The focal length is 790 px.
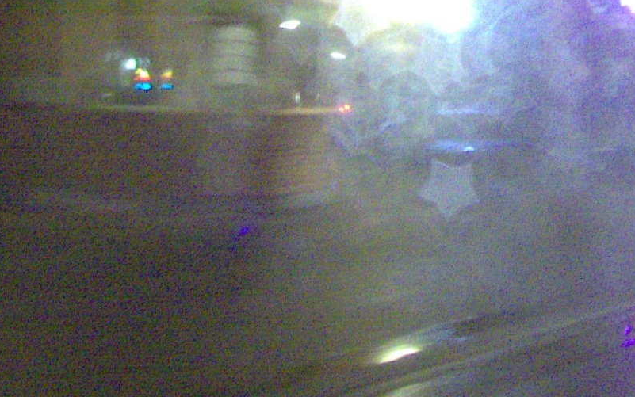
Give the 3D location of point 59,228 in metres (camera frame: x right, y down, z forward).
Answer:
(-2.53, 0.27, 7.95)

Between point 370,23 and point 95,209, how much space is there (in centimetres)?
755

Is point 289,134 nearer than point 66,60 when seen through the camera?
Yes

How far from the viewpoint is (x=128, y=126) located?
8677 millimetres

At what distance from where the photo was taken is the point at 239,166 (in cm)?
878

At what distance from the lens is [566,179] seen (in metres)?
13.1

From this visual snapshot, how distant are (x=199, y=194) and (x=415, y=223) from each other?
2408 millimetres

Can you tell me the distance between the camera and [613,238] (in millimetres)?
8691

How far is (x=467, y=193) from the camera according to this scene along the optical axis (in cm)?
1099

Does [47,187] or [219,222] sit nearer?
[219,222]

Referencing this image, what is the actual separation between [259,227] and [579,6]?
1243cm

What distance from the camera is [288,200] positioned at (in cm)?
904

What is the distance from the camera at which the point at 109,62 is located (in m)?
10.5

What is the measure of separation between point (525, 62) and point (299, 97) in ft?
42.4

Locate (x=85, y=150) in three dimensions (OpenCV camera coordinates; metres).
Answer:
(-2.56, -0.52, 8.78)

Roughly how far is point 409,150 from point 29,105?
7.87m

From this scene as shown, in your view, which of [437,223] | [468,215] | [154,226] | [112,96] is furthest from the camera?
[112,96]

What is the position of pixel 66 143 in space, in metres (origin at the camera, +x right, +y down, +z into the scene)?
(-2.81, -0.60, 8.95)

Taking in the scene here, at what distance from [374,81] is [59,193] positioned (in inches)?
283

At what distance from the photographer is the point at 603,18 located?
17.9 meters

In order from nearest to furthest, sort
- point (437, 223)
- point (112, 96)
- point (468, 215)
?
point (437, 223) → point (468, 215) → point (112, 96)

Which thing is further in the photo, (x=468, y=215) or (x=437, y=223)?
(x=468, y=215)

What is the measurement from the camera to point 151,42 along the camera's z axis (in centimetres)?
1112
